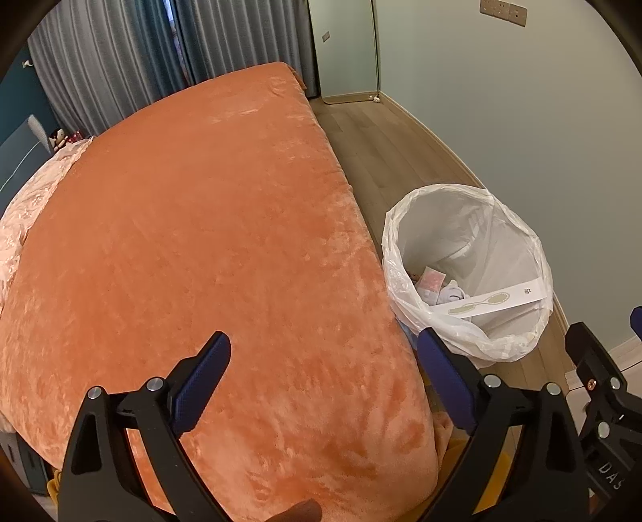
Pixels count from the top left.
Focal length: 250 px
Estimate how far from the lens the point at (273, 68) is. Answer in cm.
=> around 94.2 centimetres
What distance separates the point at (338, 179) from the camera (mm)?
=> around 403 millimetres
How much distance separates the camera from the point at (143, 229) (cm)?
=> around 37.8 centimetres
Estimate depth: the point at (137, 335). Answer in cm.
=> around 26.3 centimetres
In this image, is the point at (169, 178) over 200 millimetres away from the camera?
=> yep
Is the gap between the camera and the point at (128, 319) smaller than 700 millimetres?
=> yep
